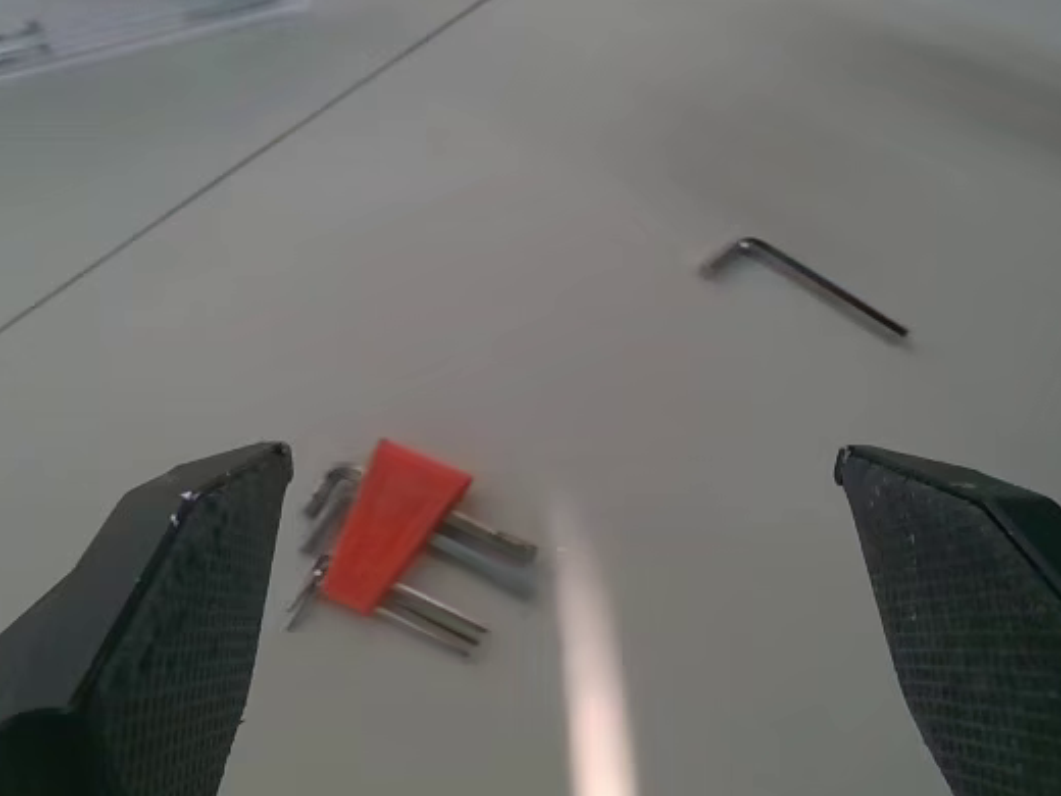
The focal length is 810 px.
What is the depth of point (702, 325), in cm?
27.5
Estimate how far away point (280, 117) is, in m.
0.336
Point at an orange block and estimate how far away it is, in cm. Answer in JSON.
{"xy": [413, 490], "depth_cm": 23.1}
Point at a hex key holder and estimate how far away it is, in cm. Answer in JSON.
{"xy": [758, 250], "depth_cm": 29.3}
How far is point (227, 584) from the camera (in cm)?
8.0
